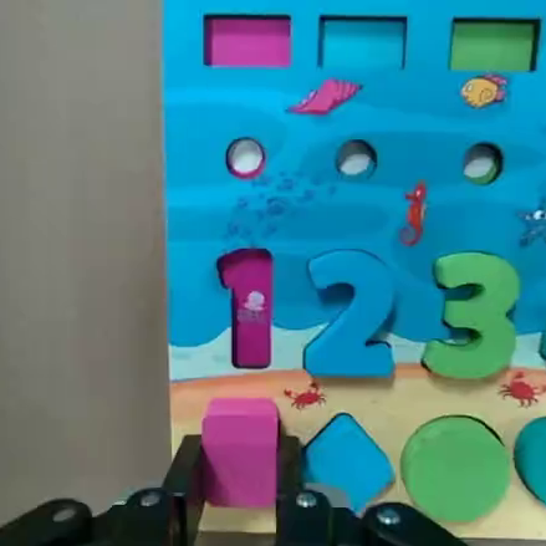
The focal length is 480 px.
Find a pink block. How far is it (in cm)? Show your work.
Pixel: (239, 434)
Edge pixels: (240, 398), (240, 508)
Span in pixels = 508 - 398 = 110 px
Physical span ~ 3.4 cm
Depth = focal length * physical span / span in pixels = 480 * 3.4 / 110 = 14.8 cm
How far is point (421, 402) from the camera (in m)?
0.156
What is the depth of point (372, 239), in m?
0.145
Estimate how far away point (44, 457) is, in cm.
16.8
